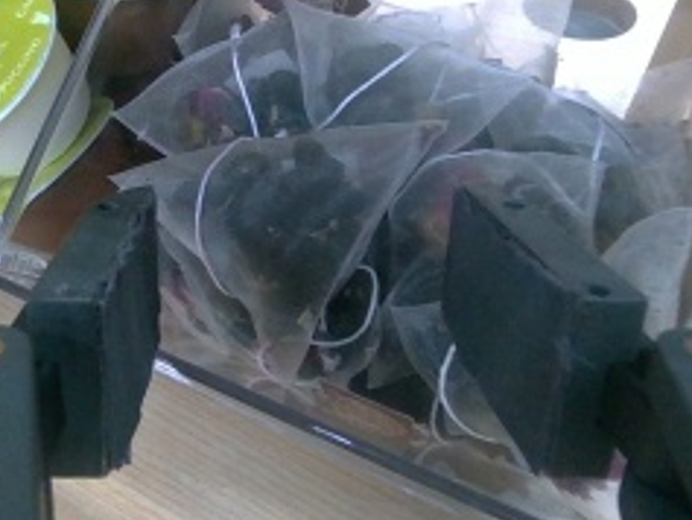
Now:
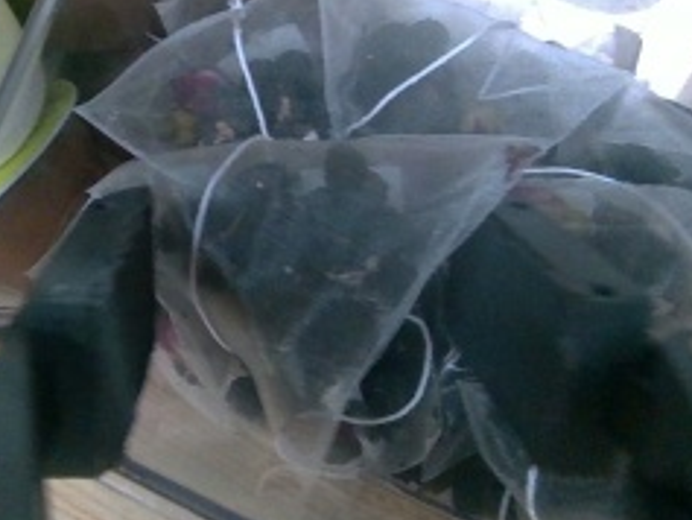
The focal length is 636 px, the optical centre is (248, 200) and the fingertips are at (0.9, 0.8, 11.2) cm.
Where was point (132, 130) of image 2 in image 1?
[156, 130]
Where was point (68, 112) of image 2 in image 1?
[107, 118]
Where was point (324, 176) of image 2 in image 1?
[294, 162]
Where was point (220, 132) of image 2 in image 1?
[223, 133]
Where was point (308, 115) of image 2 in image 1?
[293, 119]
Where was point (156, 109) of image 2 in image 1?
[175, 116]
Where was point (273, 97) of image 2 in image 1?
[265, 106]
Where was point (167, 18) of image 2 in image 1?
[184, 47]
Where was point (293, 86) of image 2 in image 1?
[281, 96]
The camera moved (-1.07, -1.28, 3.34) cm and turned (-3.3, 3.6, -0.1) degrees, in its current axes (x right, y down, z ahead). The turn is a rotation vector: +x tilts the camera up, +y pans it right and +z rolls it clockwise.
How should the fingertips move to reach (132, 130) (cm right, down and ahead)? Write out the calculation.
In image 1: (156, 130)
Lens distortion: small
Without the rotation = (156, 130) rotated by (3.3, -3.6, 0.1) degrees = (114, 91)
Parallax in y = 91 − 130 = -39 px
Pixels from centre = 91 − 200 = -109 px
Depth = (focal length × move down − pixels from centre × move ahead) / parallax = (636 × (-1.28) − (-109) × 3.34) / (-39) = (-814.08 − (-364.06)) / (-39) = -450.02 / (-39) = 11.5 cm
Right of the camera = (x − centre x) × depth / focal length = (132 − 248) × 11.5 / 636 = -2.1 cm
Down from the camera = (y − centre y) × depth / focal length = (130 − 200) × 11.5 / 636 = -1.3 cm
From the fingertips = (right, down, depth) − fingertips = (-2.1, -1.3, 11.5) − (0.9, 0.8, 11.2) = (-3.0, -2.1, 0.3) cm
If I closed now, would that point be between the fingertips? no
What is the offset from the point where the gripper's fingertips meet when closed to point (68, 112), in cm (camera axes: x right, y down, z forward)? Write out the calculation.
In image 1: (107, 118)
Lens distortion: small
Without the rotation = (107, 118) rotated by (3.3, -3.6, 0.1) degrees = (63, 78)
Parallax in y = 78 − 112 = -34 px
Pixels from centre = 78 − 200 = -122 px
Depth = (focal length × move down − pixels from centre × move ahead) / parallax = (636 × (-1.28) − (-122) × 3.34) / (-34) = (-814.08 − (-407.48)) / (-34) = -406.6 / (-34) = 12.0 cm
Right of the camera = (x − centre x) × depth / focal length = (68 − 248) × 12.0 / 636 = -3.4 cm
Down from the camera = (y − centre y) × depth / focal length = (112 − 200) × 12.0 / 636 = -1.7 cm
From the fingertips = (right, down, depth) − fingertips = (-3.4, -1.7, 12.0) − (0.9, 0.8, 11.2) = (-4.3, -2.5, 0.8) cm
If I closed now, would that point be between the fingertips? no
